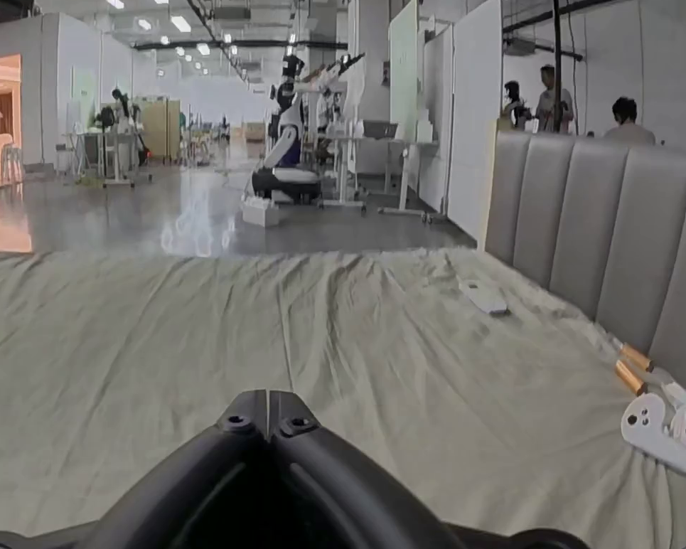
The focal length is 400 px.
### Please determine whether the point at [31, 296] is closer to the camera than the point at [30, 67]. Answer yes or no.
yes

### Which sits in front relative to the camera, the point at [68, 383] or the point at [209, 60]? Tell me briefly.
The closer one is the point at [68, 383].

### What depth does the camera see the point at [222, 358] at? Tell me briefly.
0.58 m from the camera.

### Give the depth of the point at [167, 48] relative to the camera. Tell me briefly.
It's 6.11 m away.

